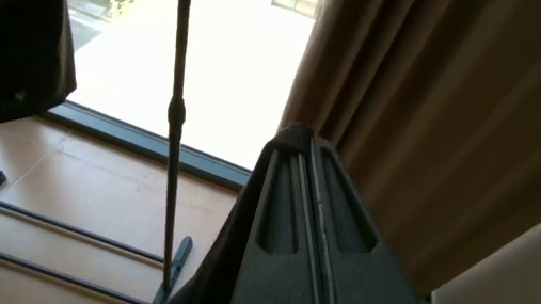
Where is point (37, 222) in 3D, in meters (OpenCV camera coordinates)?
(-0.812, 0.247, 1.206)

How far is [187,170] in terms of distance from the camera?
4.846 feet

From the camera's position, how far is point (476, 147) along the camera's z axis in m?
0.879

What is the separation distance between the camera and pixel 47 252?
3.758 ft

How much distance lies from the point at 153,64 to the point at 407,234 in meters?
1.127

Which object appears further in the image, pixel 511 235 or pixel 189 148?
pixel 189 148

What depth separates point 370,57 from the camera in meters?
0.772

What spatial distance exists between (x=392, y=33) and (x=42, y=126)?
4.733ft

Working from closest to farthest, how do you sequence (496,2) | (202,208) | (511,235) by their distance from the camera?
(496,2) → (511,235) → (202,208)

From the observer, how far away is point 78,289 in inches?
43.00

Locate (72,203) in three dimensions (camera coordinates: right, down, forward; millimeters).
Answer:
(-732, 190, 1278)

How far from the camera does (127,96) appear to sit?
148.5cm

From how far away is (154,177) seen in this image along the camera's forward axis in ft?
4.663

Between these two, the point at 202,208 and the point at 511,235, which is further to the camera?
the point at 202,208

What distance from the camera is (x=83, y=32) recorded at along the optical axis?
1344 millimetres

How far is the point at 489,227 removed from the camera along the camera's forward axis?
1038 millimetres

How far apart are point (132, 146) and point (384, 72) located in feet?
3.583

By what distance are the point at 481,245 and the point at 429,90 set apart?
60.6 centimetres

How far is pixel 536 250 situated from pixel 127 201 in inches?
52.48

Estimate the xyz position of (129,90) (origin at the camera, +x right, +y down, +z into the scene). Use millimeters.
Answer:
(-588, -258, 1462)

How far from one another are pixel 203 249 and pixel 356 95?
80.4cm

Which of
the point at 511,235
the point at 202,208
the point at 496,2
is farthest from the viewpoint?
the point at 202,208

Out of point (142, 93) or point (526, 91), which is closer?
point (526, 91)
